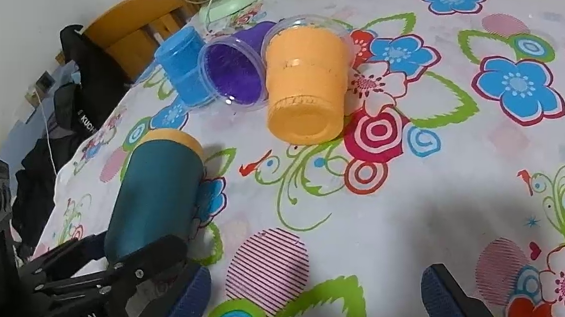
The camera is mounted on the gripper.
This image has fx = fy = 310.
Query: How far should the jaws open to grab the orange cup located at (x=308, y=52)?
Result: 58 millimetres
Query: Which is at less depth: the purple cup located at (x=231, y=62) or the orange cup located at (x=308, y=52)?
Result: The orange cup
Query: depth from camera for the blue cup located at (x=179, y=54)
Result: 267 millimetres
